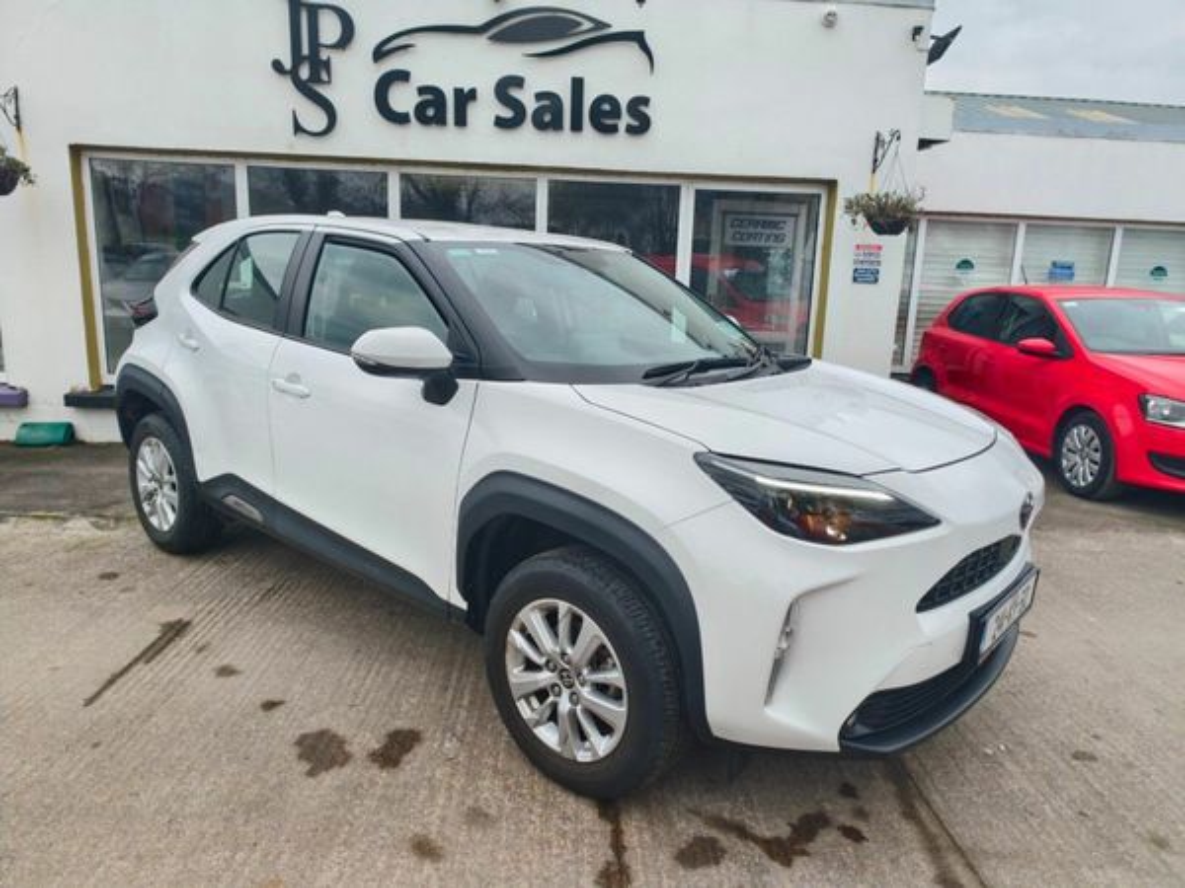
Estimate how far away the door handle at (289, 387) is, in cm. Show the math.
Endpoints: (272, 380), (311, 393)
Real size ≈ 14.8 cm
Size in pixels = √((311 − 272)² + (393 − 380)²) = 41 px
Focal length ≈ 790 px
Distance from the camera = focal length × real size ÷ size in pixels = 790 × 14.8 ÷ 41 = 285.2 cm
